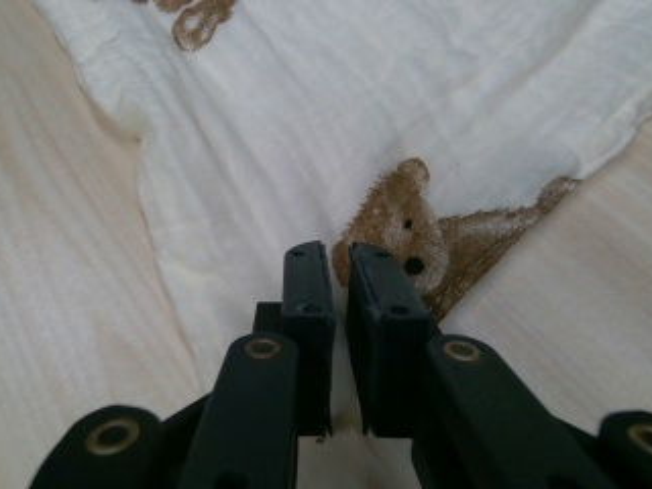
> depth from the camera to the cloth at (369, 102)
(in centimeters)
13.8cm.
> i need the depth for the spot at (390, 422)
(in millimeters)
74mm.
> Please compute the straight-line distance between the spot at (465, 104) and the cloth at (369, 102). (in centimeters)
2.9cm.
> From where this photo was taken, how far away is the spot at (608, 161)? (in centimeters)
13.1cm.
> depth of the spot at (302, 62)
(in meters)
0.145m.
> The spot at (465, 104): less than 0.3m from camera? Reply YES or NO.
YES.
